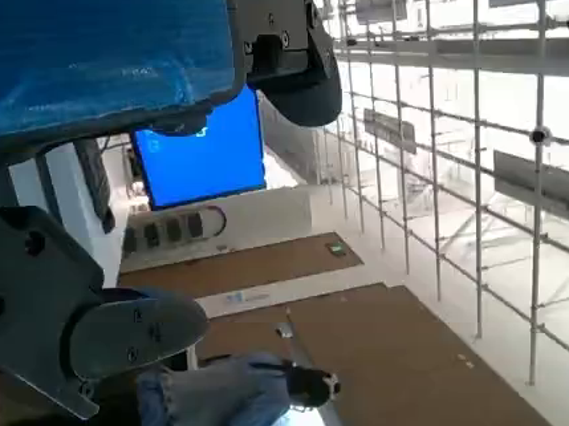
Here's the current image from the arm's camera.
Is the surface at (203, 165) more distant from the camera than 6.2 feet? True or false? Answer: False
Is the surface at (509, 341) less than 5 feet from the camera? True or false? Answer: False
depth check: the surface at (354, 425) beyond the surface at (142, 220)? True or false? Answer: False
